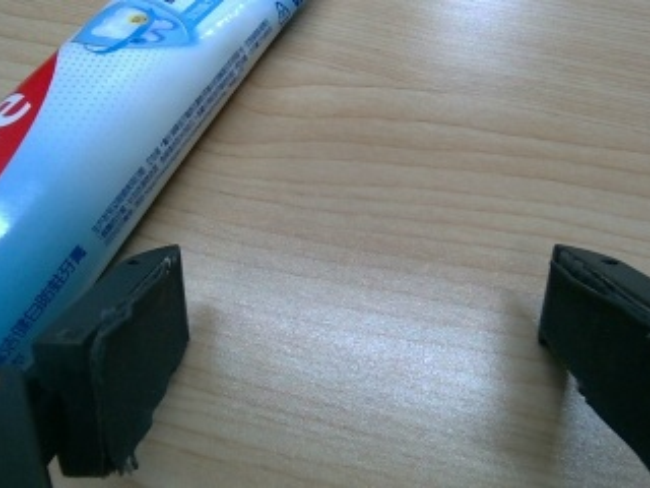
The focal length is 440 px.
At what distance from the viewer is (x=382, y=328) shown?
106mm

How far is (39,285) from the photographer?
85mm

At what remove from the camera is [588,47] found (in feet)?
0.494

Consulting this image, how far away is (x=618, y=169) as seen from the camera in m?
0.127

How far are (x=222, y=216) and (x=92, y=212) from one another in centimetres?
3.4

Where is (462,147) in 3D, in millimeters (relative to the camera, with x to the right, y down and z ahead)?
(41, -29, 131)

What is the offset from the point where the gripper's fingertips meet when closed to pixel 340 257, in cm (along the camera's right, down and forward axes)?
(-0.5, -0.3, 0.2)

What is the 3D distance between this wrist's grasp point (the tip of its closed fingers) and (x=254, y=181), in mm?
39

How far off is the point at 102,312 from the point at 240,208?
0.062 meters

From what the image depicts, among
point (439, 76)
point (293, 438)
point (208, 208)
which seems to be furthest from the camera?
point (439, 76)

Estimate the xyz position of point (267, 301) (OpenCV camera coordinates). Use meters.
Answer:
(-0.014, 0.014, 0.109)

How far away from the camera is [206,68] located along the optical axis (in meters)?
0.119

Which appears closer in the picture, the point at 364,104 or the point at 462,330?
the point at 462,330

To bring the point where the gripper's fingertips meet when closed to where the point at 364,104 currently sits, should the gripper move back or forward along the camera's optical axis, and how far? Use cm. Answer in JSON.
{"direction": "forward", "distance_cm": 2.6}

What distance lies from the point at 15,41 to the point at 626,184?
20.5 centimetres

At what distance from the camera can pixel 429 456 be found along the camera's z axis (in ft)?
0.306

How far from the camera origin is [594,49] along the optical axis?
0.150 m

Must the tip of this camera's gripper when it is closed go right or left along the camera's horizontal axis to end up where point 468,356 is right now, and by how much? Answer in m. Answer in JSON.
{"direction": "right", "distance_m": 0.025}

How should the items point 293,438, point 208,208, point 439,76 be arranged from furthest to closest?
point 439,76 > point 208,208 > point 293,438

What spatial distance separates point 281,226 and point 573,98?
10.2 cm

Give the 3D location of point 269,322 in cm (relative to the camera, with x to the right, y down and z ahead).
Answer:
(-1.3, 1.9, 10.7)

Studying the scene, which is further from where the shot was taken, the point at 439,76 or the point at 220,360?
the point at 439,76

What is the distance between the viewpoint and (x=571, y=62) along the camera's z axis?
14.7 cm

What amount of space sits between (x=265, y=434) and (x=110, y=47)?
0.332ft

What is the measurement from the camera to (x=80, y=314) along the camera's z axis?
0.063 m
